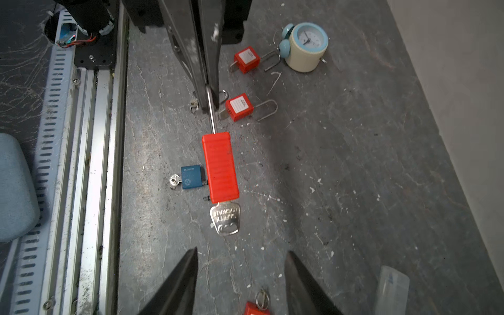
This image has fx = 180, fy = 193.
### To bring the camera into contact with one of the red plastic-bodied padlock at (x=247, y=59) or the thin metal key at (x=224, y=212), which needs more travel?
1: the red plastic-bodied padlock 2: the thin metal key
1

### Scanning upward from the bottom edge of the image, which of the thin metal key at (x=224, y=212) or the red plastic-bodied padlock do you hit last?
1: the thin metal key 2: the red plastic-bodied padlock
2

